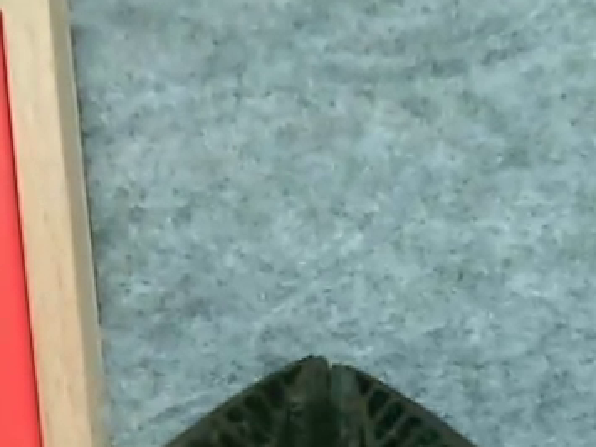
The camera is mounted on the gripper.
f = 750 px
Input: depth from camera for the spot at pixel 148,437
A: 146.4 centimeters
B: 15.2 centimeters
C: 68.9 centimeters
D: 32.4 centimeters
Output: B
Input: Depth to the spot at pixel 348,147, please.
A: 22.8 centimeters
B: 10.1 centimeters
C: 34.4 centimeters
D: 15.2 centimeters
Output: D
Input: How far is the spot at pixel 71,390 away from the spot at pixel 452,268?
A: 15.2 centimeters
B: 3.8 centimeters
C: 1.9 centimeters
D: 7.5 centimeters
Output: D
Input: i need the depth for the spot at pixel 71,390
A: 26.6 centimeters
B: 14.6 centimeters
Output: B
